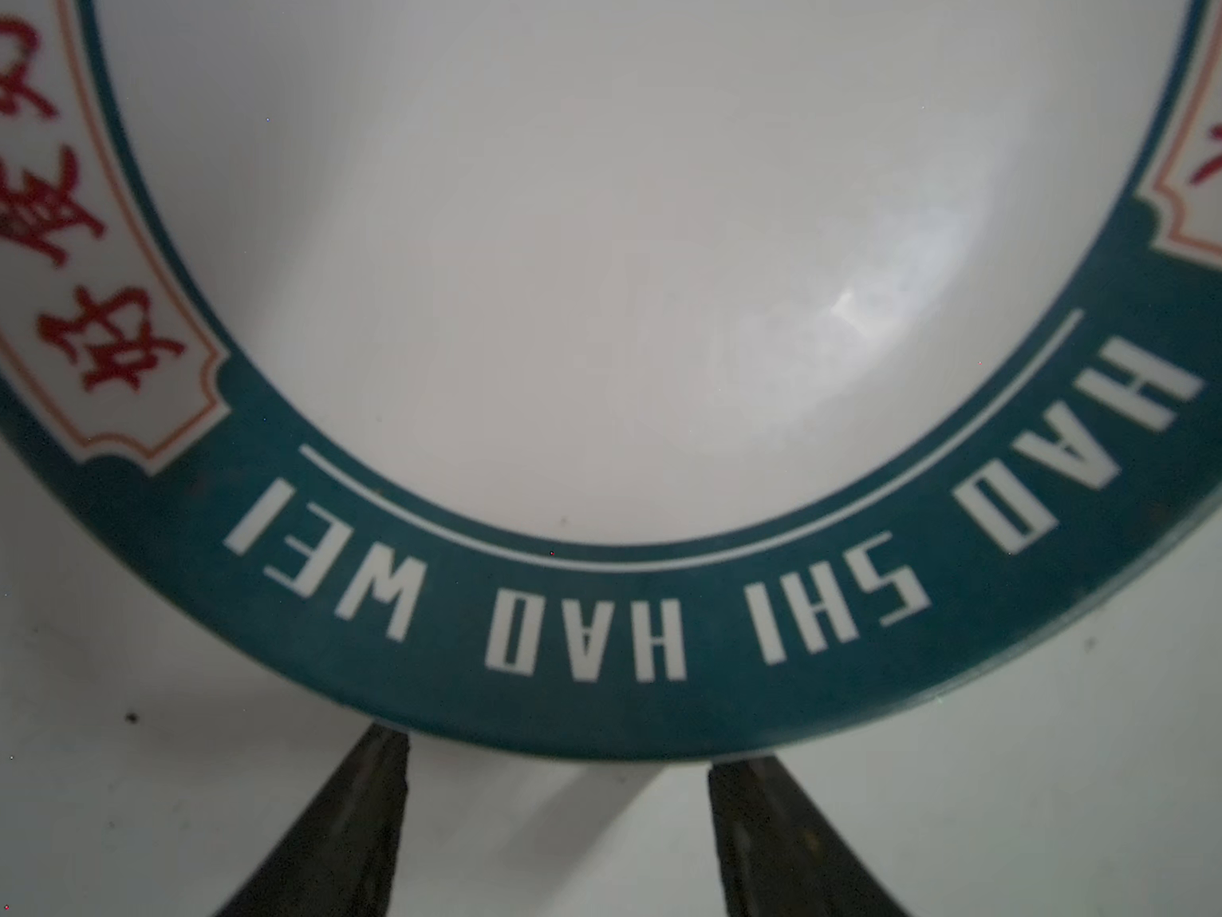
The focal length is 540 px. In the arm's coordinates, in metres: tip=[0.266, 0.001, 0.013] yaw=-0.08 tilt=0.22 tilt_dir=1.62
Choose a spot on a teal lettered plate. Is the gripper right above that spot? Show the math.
Teal lettered plate: at (632, 349)
Going straight down, the gripper lands at: (553, 717)
Error right in the picture ≈ 0.012 m
Error up in the picture ≈ 0.063 m
Picture right, in the arm's axes = (cos(yaw), sin(yaw)) = (cos(-0.08), sin(-0.08)) = (0.997, -0.080)
Picture up, in the arm's axes = (-sin(yaw), cos(yaw)) = (0.080, 0.997)
Move = error right * picture right + error up * picture up = 0.012 * (0.997, -0.080) + 0.063 * (0.080, 0.997) = (0.017, 0.062) m
Goal = tip + move = (0.266, 0.001) + (0.017, 0.062) = (0.283, 0.063) m
Length of the move = sqrt(0.017^2 + 0.062^2) = 0.064 m
Lined up (within 0.02 m)? 0.064 >= 0.02, so no
